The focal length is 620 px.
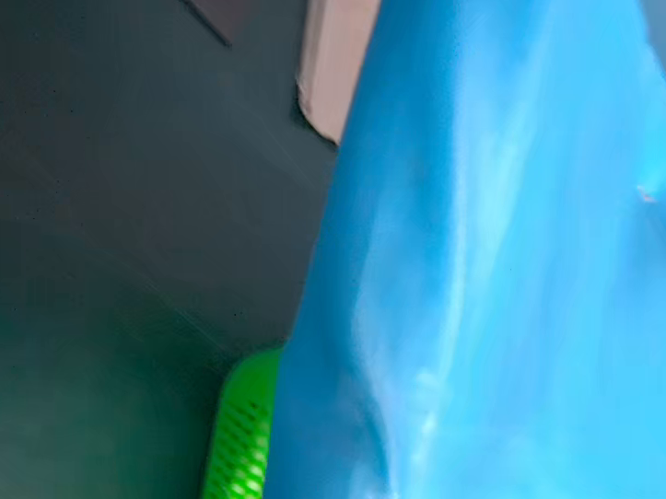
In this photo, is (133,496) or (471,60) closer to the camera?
(471,60)

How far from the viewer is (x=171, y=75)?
0.337 meters

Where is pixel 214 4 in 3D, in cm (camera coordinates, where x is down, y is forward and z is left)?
(-12.6, 35.9, 6.8)

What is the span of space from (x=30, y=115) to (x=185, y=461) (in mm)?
186

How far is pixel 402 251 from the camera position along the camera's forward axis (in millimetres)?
73

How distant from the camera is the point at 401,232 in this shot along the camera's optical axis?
0.073m

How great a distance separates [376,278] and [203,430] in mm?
303

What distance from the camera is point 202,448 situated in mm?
348

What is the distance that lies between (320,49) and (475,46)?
376mm

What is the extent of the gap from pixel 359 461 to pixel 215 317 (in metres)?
0.292

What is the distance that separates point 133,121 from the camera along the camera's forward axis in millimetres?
316

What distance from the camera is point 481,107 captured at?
2.88 inches

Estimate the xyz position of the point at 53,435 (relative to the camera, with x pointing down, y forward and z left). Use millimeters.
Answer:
(82, 278, 131)

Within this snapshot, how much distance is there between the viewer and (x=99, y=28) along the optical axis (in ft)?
0.996

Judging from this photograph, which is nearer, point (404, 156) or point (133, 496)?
point (404, 156)

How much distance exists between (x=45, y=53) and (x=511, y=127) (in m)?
0.262

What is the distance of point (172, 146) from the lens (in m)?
0.337

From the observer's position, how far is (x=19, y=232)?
268 millimetres

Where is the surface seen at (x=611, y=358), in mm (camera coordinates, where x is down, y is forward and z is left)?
(25, 146, -65)

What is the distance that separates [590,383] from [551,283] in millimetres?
33
